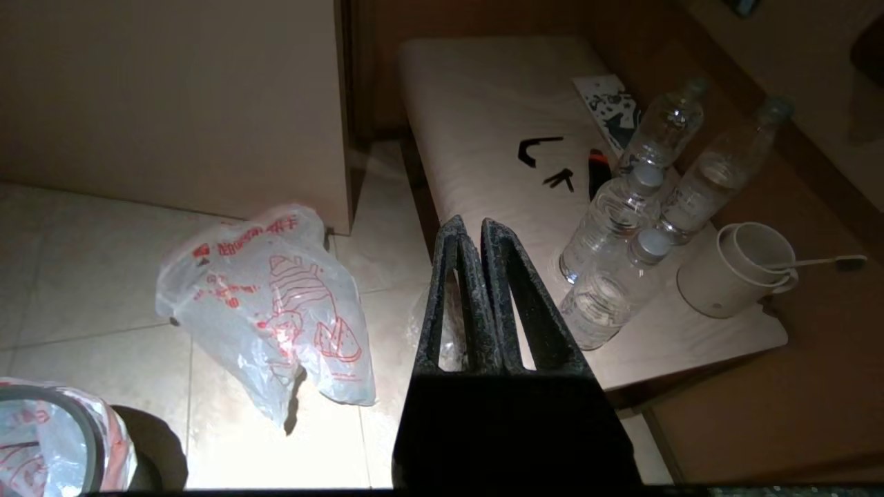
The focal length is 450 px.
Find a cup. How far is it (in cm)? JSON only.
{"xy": [738, 269], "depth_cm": 52.3}
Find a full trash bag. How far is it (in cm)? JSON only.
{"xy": [270, 304], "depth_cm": 85.5}
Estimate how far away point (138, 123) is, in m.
0.816
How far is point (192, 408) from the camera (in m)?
0.817
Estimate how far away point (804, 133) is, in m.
0.539
